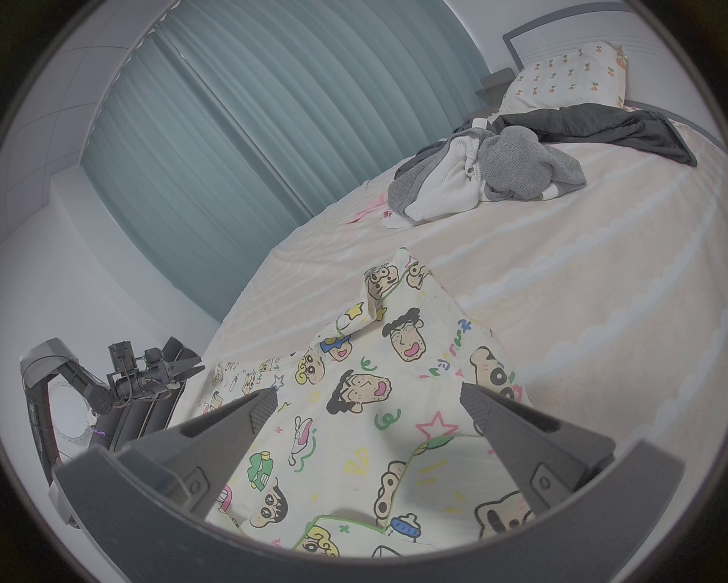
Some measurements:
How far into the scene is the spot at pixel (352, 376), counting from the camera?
About 17.6 centimeters

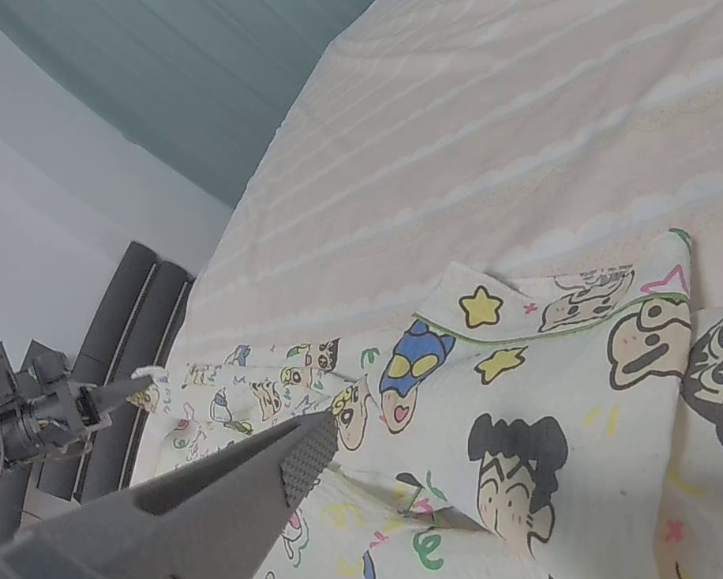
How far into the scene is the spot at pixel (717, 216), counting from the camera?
About 12.7 centimeters

